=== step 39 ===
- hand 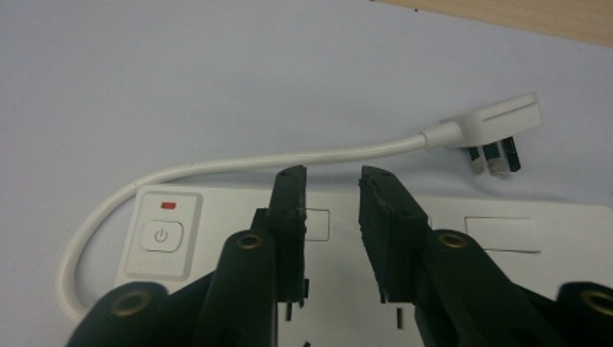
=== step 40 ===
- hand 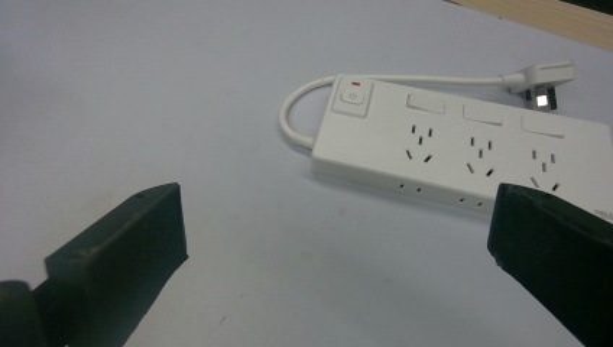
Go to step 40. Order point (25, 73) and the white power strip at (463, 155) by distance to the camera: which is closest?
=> the white power strip at (463, 155)
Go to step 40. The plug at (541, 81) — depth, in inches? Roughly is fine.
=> Depth: 10 in.
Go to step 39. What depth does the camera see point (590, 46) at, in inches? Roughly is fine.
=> The camera is 8 in from point (590, 46).
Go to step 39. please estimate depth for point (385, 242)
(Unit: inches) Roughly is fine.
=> Somewhere near 3 in.
